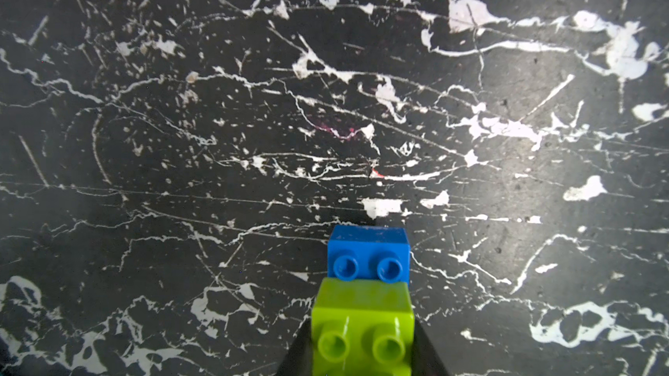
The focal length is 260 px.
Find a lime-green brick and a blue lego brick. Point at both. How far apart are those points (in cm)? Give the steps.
Lime-green brick: at (361, 314), depth ≈ 8.0 cm
Blue lego brick: at (367, 251), depth ≈ 9.8 cm
Gap across the image ≈ 1.4 cm
Depth gap = 9.8 - 8.0 = 1.8 cm
Straight-line distance = sqrt(gap across the image^2 + depth gap^2) = sqrt(1.4^2 + 1.8^2) = 2.3 cm
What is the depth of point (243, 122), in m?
0.130
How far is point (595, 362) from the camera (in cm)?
14.4
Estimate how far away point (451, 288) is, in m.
0.140
